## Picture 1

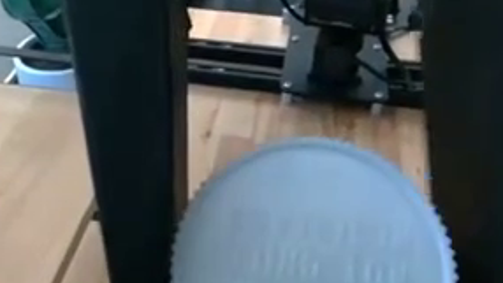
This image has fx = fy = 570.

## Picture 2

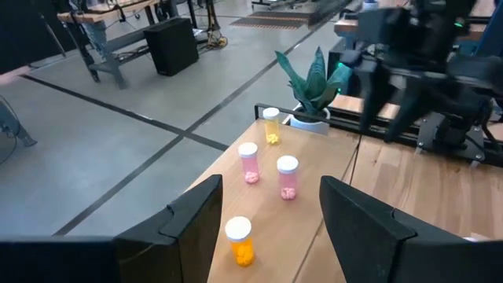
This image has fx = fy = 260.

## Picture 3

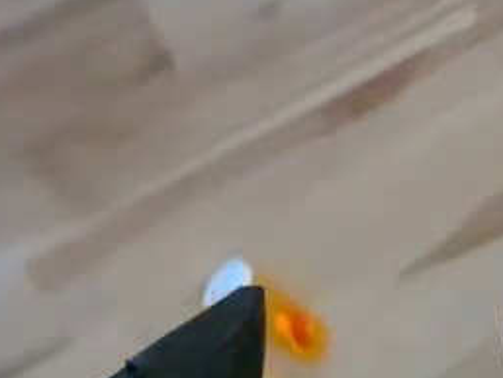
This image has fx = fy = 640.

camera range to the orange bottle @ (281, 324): 33.3 cm
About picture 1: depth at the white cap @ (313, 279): 6.2 cm
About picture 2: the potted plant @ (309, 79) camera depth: 56.3 cm
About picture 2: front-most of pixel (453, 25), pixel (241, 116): Pixel (453, 25)
